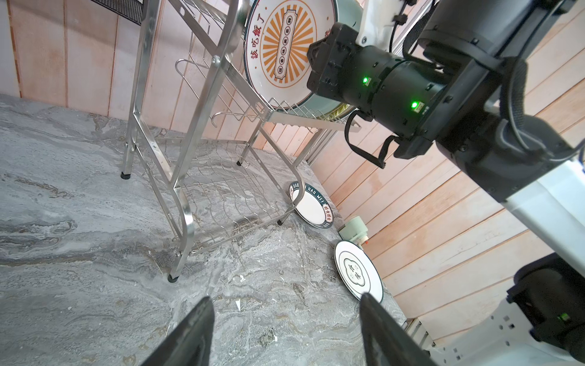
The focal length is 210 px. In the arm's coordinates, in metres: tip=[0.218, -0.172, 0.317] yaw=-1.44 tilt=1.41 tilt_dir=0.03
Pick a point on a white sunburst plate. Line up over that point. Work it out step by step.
White sunburst plate: at (282, 47)
Where the gripper would land: below the picture
Error right in the picture ≈ -0.034 m
Error up in the picture ≈ 0.369 m
Picture right, in the arm's axes = (cos(yaw), sin(yaw)) = (cos(-1.44), sin(-1.44)) = (0.130, -0.991)
Picture up, in the arm's axes = (-sin(yaw), cos(yaw)) = (0.991, 0.130)
Move = error right × picture right + error up × picture up = -0.034 × (0.130, -0.991) + 0.369 × (0.991, 0.130) = (0.361, 0.082) m
Goal = tip + move = (0.218, -0.172) + (0.361, 0.082) = (0.579, -0.090) m
Length of the move = √(0.361² + 0.082²) = 0.370 m
Already lined up (within 0.02 m)? 0.370 ≥ 0.02, so no
